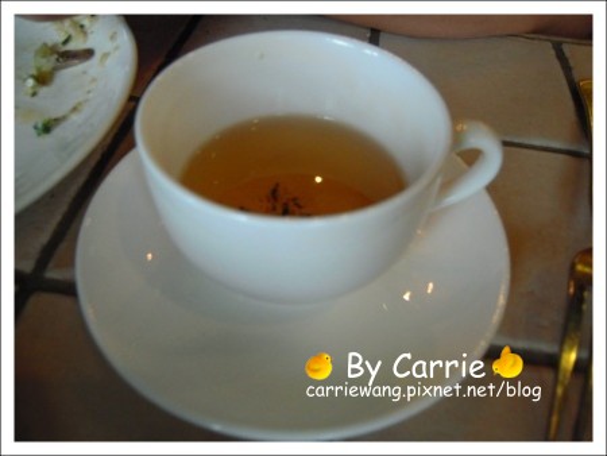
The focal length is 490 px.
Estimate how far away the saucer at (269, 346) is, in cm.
18.7
